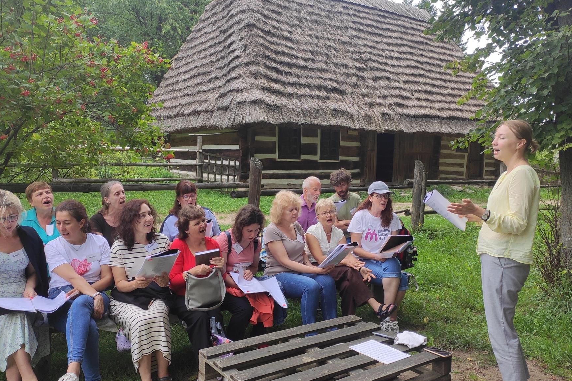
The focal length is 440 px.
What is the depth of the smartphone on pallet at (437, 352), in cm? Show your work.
Endpoints: (425, 347), (451, 356)
True size ≈ 16.9 cm
Apparent size = √((451 − 425)² + (356 − 347)²) = 28 px
Depth = focal length × true size ÷ apparent size = 440 × 16.9 ÷ 28 = 265.6 cm
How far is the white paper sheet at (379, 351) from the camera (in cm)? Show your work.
Endpoints: (349, 347), (409, 355)
True size ≈ 36.5 cm
Apparent size = √((409 − 349)² + (355 − 347)²) = 61 px
Depth = focal length × true size ÷ apparent size = 440 × 36.5 ÷ 61 = 263.3 cm
